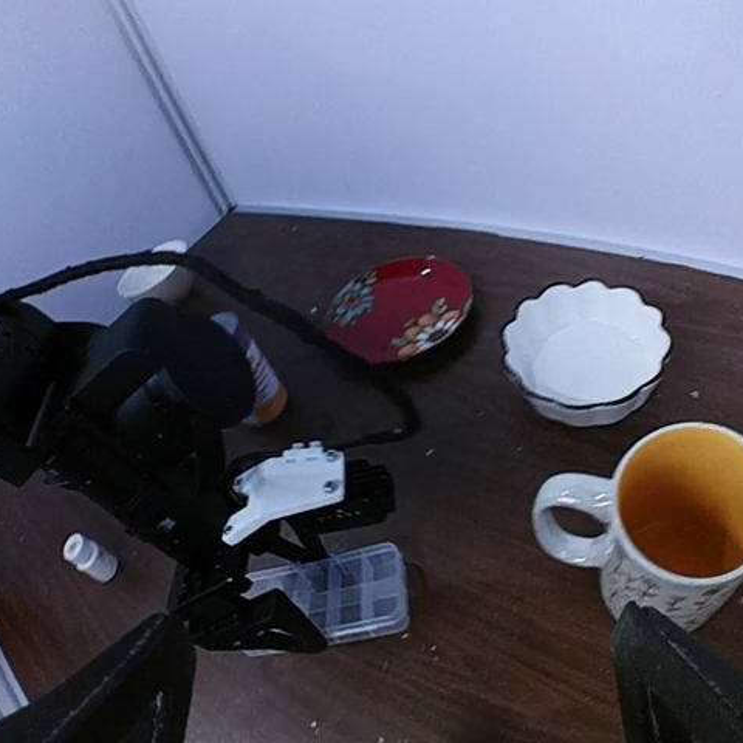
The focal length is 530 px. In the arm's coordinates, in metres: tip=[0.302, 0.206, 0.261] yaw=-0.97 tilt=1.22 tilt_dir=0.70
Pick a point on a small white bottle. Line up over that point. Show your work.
Small white bottle: at (82, 550)
Spot straight below the gripper: (514, 737)
Offset right in the picture ≈ -0.351 m
Offset up in the picture ≈ 0.142 m
Picture right, in the arm's axes = (cos(yaw), sin(yaw)) = (cos(-0.97), sin(-0.97)) = (0.565, -0.825)
Picture up, in the arm's axes = (-sin(yaw), cos(yaw)) = (0.825, 0.565)
Move = offset right × picture right + offset up × picture up = -0.351 × (0.565, -0.825) + 0.142 × (0.825, 0.565) = (-0.081, 0.370) m
Target = tip + move = (0.302, 0.206) + (-0.081, 0.370) = (0.221, 0.576) m
Length of the move = √((-0.081)² + 0.370²) = 0.379 m
Already lined up (within 0.02 m)? 0.379 ≥ 0.02, so no
